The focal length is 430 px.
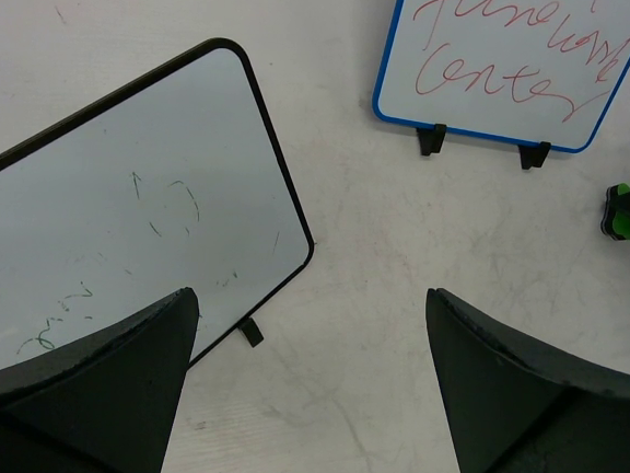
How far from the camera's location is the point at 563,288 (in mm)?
516

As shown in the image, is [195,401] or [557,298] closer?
[195,401]

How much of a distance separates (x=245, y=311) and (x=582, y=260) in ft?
1.42

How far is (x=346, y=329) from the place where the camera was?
0.42m

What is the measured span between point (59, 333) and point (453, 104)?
0.41 meters

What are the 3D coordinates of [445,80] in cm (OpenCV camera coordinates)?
(13.5, -16.1, 44.3)

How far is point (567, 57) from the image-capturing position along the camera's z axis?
1.518 feet

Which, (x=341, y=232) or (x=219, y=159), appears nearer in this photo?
(x=219, y=159)

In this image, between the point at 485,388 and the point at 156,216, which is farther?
the point at 156,216

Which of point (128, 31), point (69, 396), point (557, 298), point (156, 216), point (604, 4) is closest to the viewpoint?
point (69, 396)

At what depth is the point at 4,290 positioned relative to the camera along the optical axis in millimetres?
231

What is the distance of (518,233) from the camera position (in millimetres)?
508

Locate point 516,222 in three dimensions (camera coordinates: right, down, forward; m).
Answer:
(0.243, -0.016, 0.510)

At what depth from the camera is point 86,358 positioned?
0.09m

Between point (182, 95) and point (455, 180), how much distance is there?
337 millimetres

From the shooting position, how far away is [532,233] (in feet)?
1.69

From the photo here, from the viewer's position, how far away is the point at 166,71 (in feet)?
0.81

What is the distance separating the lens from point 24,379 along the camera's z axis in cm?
7.6

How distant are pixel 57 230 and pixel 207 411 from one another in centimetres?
20.9

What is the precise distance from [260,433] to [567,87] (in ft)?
1.61

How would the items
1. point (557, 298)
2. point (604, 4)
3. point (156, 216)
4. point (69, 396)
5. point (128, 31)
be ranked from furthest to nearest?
1. point (557, 298)
2. point (604, 4)
3. point (128, 31)
4. point (156, 216)
5. point (69, 396)

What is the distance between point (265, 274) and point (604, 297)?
0.45 m

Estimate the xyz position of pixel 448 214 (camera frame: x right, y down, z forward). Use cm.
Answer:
(15.1, -2.5, 48.2)
